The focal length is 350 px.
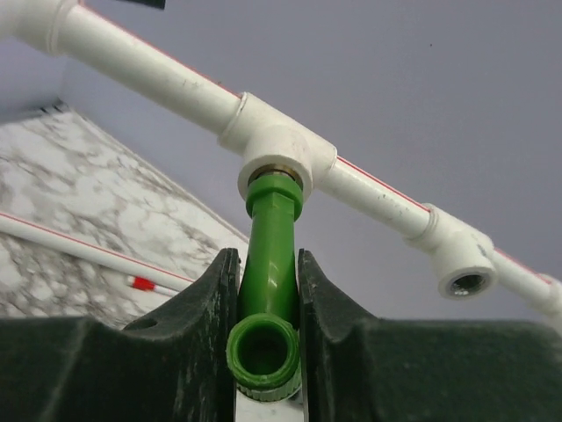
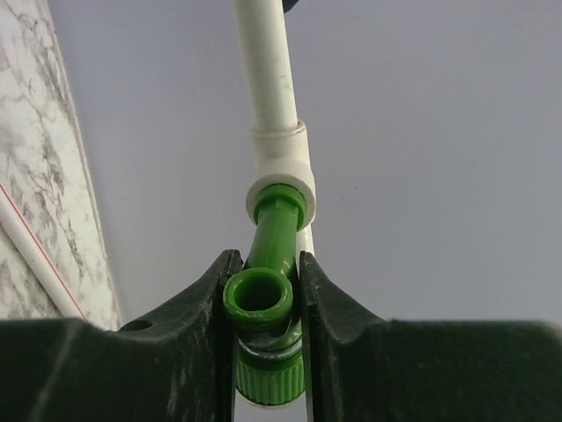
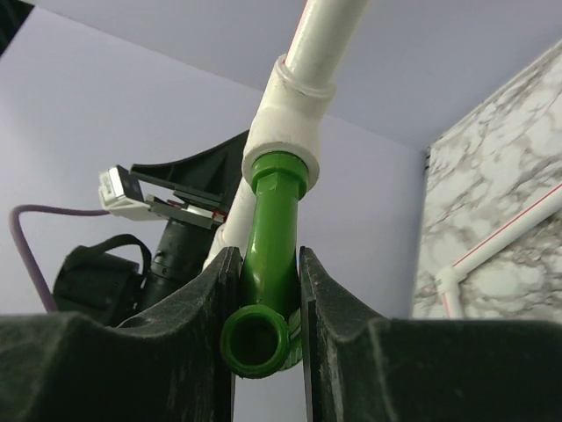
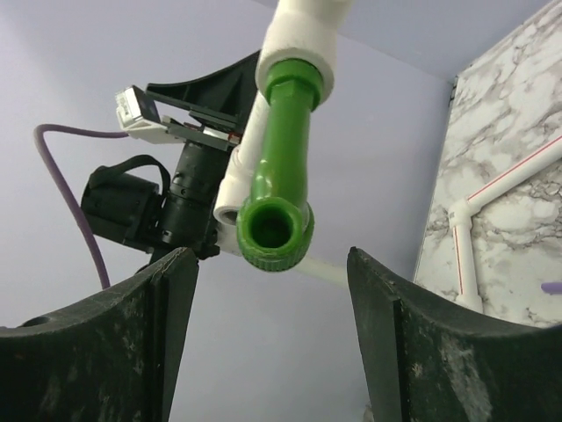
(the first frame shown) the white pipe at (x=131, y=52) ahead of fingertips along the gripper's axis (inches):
3.3
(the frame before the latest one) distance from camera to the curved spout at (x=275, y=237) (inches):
5.2
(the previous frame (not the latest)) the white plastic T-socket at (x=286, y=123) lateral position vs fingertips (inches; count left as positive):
-0.3
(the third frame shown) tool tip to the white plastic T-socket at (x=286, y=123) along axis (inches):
2.0
